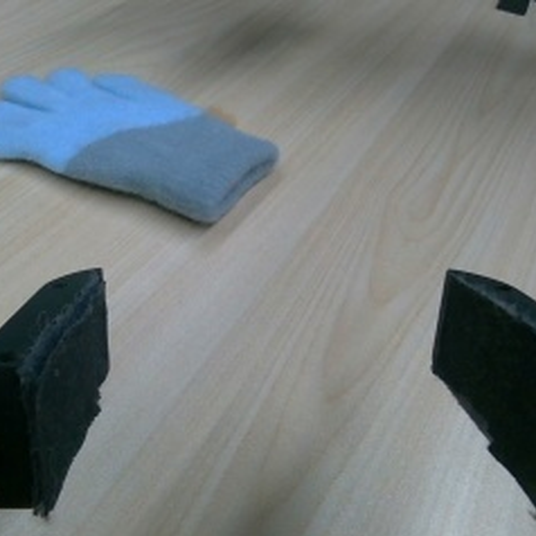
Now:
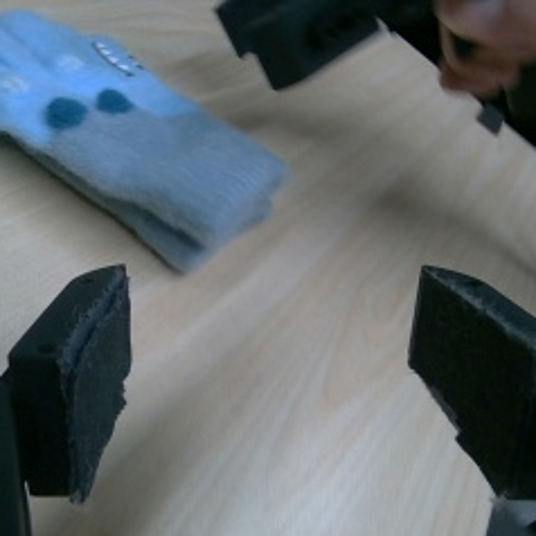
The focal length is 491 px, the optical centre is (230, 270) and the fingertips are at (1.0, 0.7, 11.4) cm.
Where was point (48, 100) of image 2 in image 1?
[76, 126]
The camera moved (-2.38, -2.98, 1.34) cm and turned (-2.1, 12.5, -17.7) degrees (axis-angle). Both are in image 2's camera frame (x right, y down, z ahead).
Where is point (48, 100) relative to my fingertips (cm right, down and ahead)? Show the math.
Same point in image 1: (76, 126)
Lens distortion: small
Corrected for the turn = (76, 126) rotated by (2.1, -12.5, 17.7) degrees = (8, 31)
Disparity in y = 31 - 100 = -69 px
Pixels from centre = 31 - 270 = -239 px
Depth = (focal length · move down - pixels from centre · move ahead) / disparity = (491 · (-2.98) - (-239) · 1.34) / (-69) = (-1463.18 - (-320.26)) / (-69) = -1142.92 / (-69) = 16.6 cm
Right of the camera = (x - centre x) · depth / focal length = (48 - 230) · 16.6 / 491 = -6.2 cm
Down from the camera = (y - centre y) · depth / focal length = (100 - 270) · 16.6 / 491 = -5.7 cm
Offset = (right, down, depth) - fingertips = (-6.2, -5.7, 16.6) - (1.0, 0.7, 11.4) = (-7.2, -6.4, 5.2) cm
Is that point where the fingertips would close? no
